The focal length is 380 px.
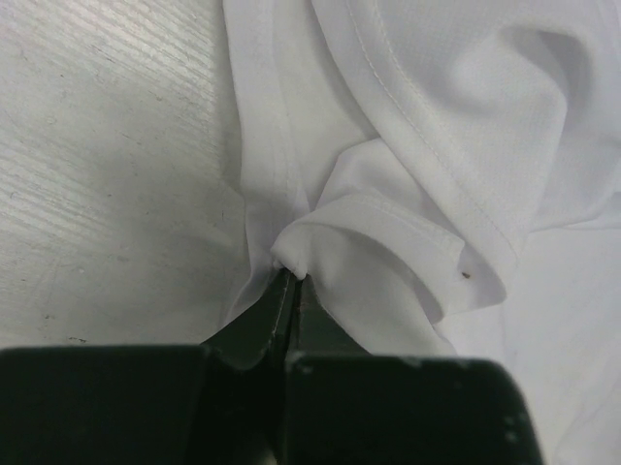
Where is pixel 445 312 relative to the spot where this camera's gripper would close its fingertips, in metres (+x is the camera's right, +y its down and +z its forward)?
(0.062, 0.014, 0.008)

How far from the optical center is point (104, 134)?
0.11 m

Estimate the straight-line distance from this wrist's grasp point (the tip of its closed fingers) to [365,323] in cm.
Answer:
3.3

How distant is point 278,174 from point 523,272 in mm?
151

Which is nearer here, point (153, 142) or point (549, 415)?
point (153, 142)

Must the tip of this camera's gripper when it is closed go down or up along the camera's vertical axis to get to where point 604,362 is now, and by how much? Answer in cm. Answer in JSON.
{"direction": "down", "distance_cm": 7.3}

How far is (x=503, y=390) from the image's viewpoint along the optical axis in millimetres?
31

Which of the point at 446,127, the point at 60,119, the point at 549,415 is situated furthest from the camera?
the point at 549,415

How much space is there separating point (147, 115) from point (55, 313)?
0.232 feet

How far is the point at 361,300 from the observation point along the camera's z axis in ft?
0.50

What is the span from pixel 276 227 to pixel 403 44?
0.07 metres

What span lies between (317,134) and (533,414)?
0.24 meters

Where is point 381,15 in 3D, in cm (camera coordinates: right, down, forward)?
(2.2, -6.5, 11.2)

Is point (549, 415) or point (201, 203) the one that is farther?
point (549, 415)

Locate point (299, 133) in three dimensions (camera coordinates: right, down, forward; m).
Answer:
(-0.003, -0.037, 0.135)

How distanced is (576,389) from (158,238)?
29.4 centimetres

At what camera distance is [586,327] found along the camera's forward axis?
0.25 m

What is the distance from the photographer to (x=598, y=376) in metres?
0.27

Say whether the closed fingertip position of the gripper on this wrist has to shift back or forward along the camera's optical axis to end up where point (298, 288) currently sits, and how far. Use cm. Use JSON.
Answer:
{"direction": "back", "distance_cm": 2.6}

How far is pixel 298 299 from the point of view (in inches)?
4.41

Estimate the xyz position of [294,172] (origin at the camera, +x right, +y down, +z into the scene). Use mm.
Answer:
(-5, -23, 137)

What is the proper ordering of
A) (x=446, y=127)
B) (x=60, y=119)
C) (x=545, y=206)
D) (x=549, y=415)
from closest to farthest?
(x=60, y=119)
(x=446, y=127)
(x=545, y=206)
(x=549, y=415)

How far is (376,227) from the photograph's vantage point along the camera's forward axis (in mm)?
140

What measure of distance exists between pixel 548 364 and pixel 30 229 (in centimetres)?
28.3

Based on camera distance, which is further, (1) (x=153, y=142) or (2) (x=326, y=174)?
(2) (x=326, y=174)

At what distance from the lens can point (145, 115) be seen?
0.381 ft

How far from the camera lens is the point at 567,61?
0.11m
